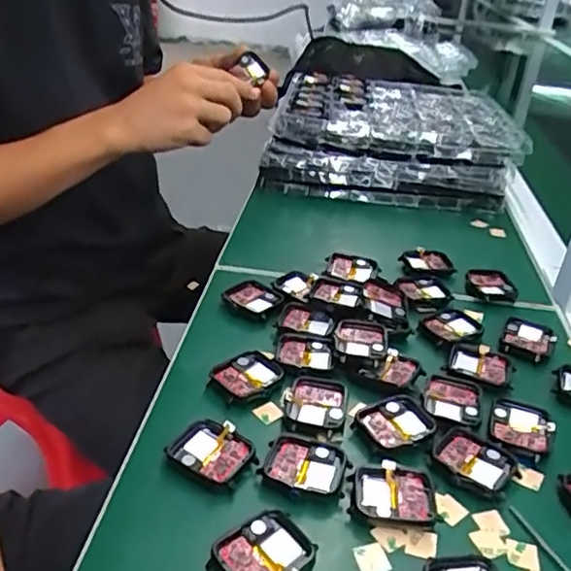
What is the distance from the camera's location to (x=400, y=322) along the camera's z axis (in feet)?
1.48

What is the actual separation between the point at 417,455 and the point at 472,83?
93.0 centimetres

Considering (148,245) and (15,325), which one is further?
(148,245)

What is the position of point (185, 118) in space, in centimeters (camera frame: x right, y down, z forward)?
(-10.1, -16.9, 61.0)

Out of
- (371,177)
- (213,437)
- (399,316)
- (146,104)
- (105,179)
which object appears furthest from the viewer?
(105,179)

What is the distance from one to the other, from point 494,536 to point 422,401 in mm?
98

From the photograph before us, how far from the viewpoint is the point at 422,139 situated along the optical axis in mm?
658

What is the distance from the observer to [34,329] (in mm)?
730

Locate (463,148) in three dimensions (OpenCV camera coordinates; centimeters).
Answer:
(19.7, -15.2, 66.6)

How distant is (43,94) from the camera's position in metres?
0.64

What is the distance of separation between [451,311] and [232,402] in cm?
20.1

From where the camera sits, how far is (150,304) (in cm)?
82.6

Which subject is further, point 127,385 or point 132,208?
point 132,208

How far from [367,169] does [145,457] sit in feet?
1.44

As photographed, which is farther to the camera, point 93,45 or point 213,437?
point 93,45

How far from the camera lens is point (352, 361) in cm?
41.2

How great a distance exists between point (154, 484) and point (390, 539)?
12.9 centimetres

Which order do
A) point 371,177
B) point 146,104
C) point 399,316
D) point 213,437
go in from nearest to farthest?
point 213,437
point 399,316
point 146,104
point 371,177

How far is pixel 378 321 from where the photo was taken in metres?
0.44

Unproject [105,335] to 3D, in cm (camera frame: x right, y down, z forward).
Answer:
(-22.5, 6.2, 74.9)

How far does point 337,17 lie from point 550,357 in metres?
1.20

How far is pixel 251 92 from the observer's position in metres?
0.67

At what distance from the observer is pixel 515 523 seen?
12.68 inches
